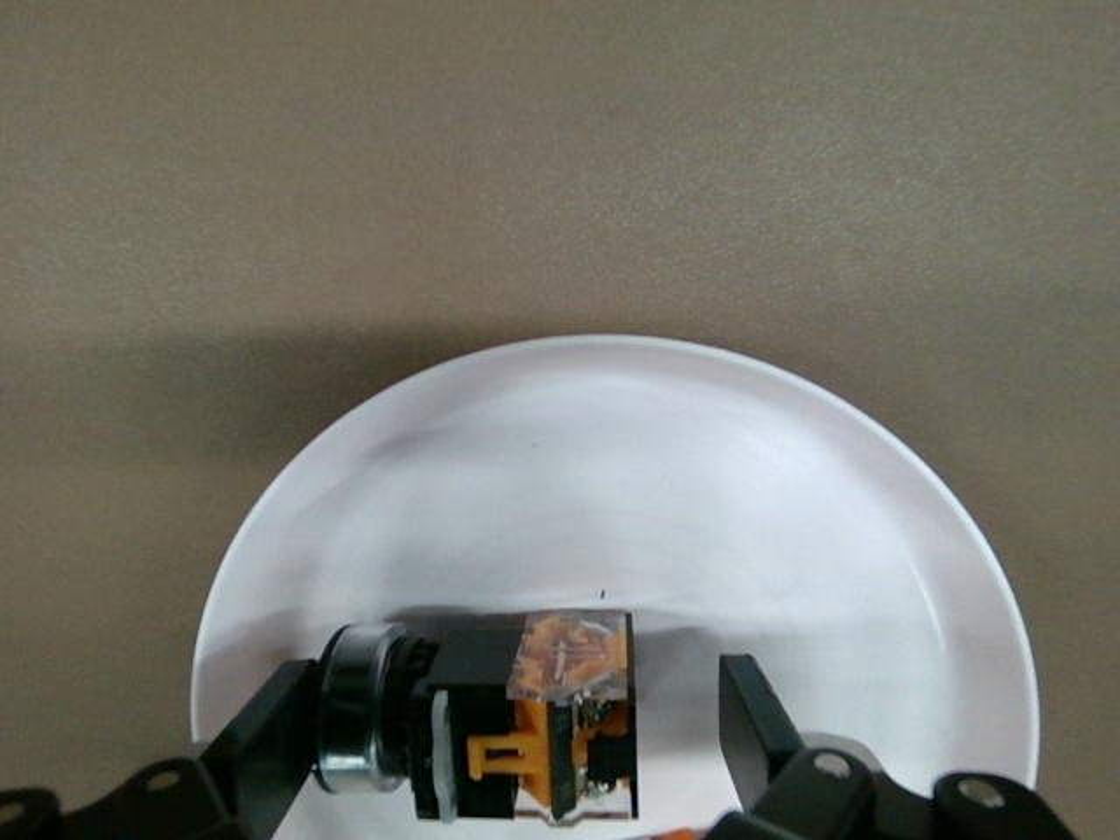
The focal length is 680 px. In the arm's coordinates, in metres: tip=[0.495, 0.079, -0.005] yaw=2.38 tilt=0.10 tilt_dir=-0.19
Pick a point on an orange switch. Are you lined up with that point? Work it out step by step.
Orange switch: at (520, 718)
Spot straight below the gripper: (518, 669)
Offset right in the picture ≈ 0.005 m
Offset up in the picture ≈ 0.008 m (measured parallel to the ground, though from here the point appears below the landing spot)
Picture right, in the arm's axes = (cos(yaw), sin(yaw)) = (cos(2.38), sin(2.38)) = (-0.724, 0.690)
Picture up, in the arm's axes = (-sin(yaw), cos(yaw)) = (-0.690, -0.724)
Move = offset right · picture right + offset up · picture up = 0.005 · (-0.724, 0.690) + 0.008 · (-0.690, -0.724) = (-0.009, -0.002) m
New position = tip + move = (0.495, 0.079) + (-0.009, -0.002) = (0.486, 0.077) m
Distance to move = √((-0.009)² + (-0.002)²) = 0.009 m
Lined up (within 0.02 m)? 0.009 < 0.02, so yes
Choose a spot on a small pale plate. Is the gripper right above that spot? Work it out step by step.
Small pale plate: at (700, 492)
Spot straight below the gripper: (518, 669)
Offset right in the picture ≈ 0.042 m
Offset up in the picture ≈ 0.044 m
Picture right, in the arm's axes = (cos(yaw), sin(yaw)) = (cos(2.38), sin(2.38)) = (-0.724, 0.690)
Picture up, in the arm's axes = (-sin(yaw), cos(yaw)) = (-0.690, -0.724)
Move = offset right · picture right + offset up · picture up = 0.042 · (-0.724, 0.690) + 0.044 · (-0.690, -0.724) = (-0.061, -0.003) m
New position = tip + move = (0.495, 0.079) + (-0.061, -0.003) = (0.434, 0.076) m
Distance to move = √((-0.061)² + (-0.003)²) = 0.061 m
Lined up (within 0.02 m)? 0.061 ≥ 0.02, so no
